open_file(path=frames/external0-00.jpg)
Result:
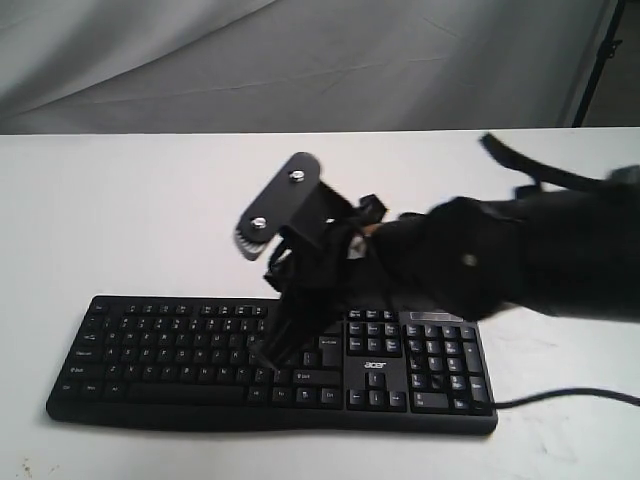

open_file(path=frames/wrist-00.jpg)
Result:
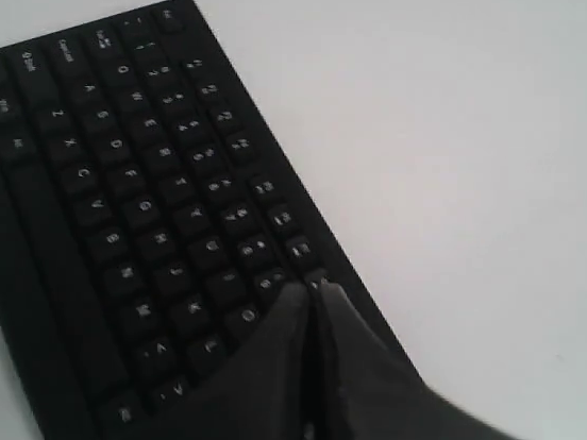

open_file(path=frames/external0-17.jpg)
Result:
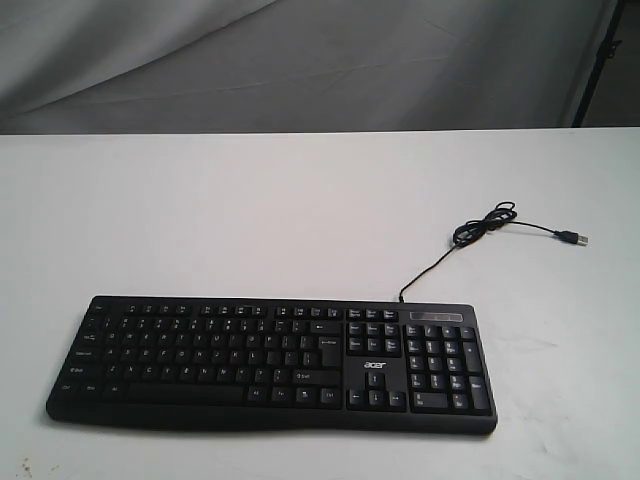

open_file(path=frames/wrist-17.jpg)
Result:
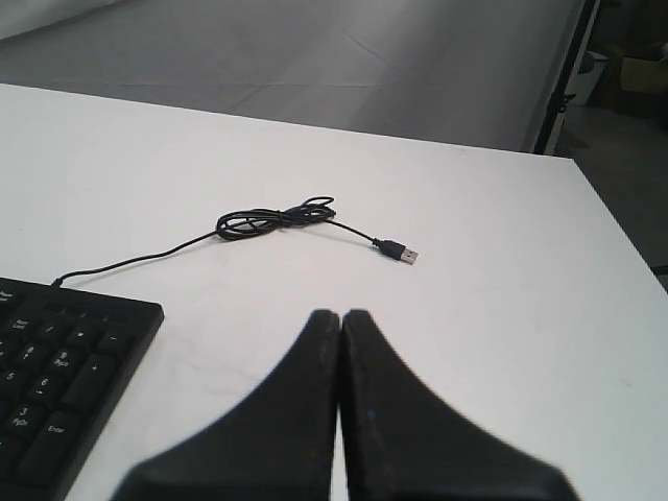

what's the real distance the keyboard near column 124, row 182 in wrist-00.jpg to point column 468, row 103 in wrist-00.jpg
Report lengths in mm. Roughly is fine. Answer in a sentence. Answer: The estimated distance from point column 468, row 103 in wrist-00.jpg to the keyboard near column 124, row 182 in wrist-00.jpg is 215 mm.
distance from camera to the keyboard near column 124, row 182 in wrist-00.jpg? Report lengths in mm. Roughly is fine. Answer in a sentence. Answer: The z-distance from the camera to the keyboard near column 124, row 182 in wrist-00.jpg is 258 mm.
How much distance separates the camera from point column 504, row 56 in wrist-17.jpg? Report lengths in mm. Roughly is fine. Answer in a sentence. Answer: In camera coordinates, point column 504, row 56 in wrist-17.jpg has a depth of 1003 mm.
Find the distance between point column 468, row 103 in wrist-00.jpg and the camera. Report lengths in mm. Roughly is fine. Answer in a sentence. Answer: The depth of point column 468, row 103 in wrist-00.jpg is 331 mm.
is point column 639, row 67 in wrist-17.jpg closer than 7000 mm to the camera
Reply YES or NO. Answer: YES.
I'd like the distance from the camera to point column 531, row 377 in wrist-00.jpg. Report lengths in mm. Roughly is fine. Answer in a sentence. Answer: Seen from the camera, point column 531, row 377 in wrist-00.jpg lies at a depth of 259 mm.
